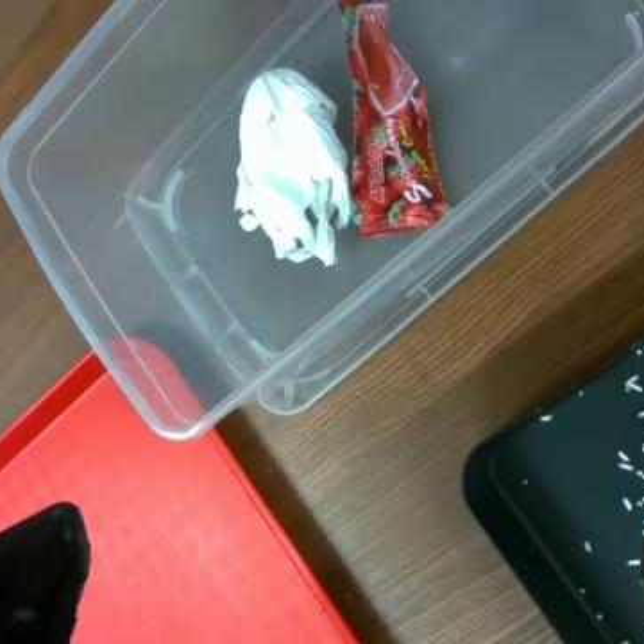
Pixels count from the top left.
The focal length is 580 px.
If a laser pointer held at the red wrapper put its dot on the white tissue, in which direction across the image was it shining, right or left? Return JSON.
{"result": "left"}
If you subtract the horizontal image position of the white tissue from that of the red wrapper, measured from the left edge, is the result positive? Return JSON.
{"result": "yes"}
